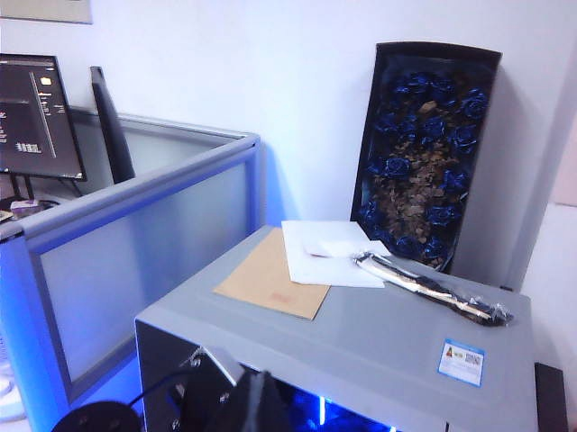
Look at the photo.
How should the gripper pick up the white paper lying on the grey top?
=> Pinch it lightly by a free edge and lift slowly so it doesn't crease or drag the things touching it.
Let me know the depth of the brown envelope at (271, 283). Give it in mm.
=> 580 mm
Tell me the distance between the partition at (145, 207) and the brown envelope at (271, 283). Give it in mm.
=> 269 mm
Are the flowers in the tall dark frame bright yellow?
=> No, the flowers in the tall dark frame are blue.
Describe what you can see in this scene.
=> A grey surface holds some papers and a dark item in clear plastic wrapping, with a tall dark case of flowers standing at the back against a pale wall. To the left is a low divider with frosted-looking panels, and beyond it a screen is switched on.
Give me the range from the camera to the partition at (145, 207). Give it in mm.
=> 692 mm
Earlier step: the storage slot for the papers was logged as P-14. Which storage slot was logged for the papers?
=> The storage slot logged for the papers was P-14.
